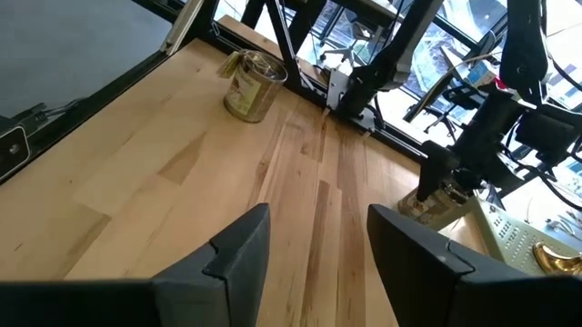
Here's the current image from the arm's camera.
[request] If I wanted my jaws lined up with the gold holder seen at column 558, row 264, how far would I slide sideways?
[reply] Right by 0.294m.
[request] To have my jaws aim straight at the gold holder, which way in my camera view: up or down?
[reply] Down.
[request] From the tips of the fingers, how far forward along the approach axis is the gold holder?
[reply] 0.183m.
